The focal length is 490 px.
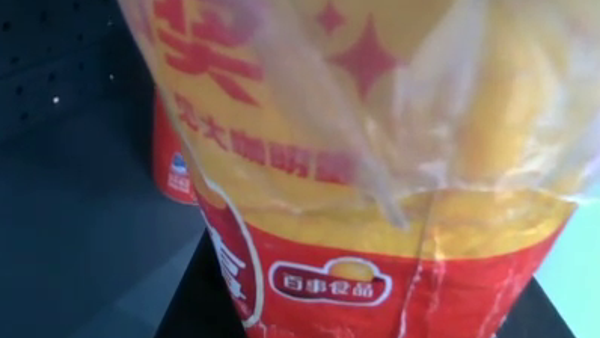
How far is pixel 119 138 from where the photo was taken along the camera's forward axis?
39.0cm

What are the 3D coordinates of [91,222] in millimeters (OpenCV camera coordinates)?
(-139, 36, 332)

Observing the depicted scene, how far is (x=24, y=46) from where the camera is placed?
12.75 inches

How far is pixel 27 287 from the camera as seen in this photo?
0.953 feet

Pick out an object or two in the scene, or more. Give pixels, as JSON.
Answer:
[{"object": "pack", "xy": [424, 116]}]

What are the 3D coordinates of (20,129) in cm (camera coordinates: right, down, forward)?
(-20.3, -2.9, 36.0)

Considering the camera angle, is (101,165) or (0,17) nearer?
(0,17)

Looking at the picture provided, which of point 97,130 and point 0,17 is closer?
point 0,17

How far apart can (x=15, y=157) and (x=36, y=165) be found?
0.052 feet

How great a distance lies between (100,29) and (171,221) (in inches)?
6.03

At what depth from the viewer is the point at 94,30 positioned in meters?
0.364

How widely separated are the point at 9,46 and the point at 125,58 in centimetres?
10.0

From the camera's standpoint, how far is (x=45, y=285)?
29.4cm

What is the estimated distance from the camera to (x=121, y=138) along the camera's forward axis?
1.281 ft

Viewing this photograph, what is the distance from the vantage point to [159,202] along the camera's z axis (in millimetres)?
358

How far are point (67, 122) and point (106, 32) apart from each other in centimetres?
7.7

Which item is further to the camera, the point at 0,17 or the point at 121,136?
the point at 121,136

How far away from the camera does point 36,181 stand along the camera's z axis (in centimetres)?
34.2
